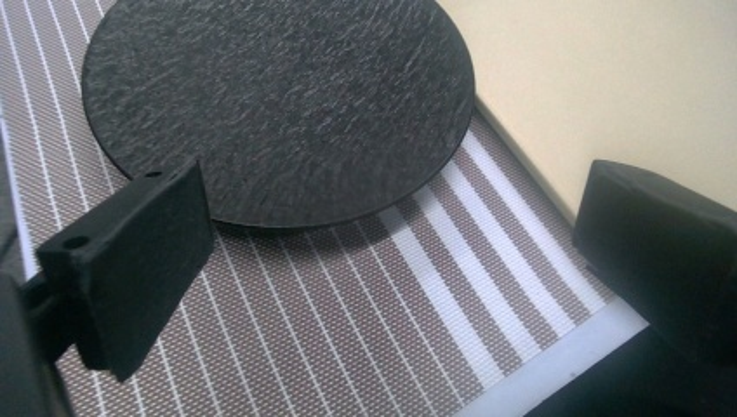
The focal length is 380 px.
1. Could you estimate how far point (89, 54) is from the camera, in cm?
19.9cm
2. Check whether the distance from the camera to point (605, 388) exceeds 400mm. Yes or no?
no
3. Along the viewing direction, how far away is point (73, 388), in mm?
148mm
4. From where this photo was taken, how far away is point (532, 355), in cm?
17.6cm
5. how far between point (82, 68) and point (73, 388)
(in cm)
15.5cm
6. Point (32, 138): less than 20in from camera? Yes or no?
yes
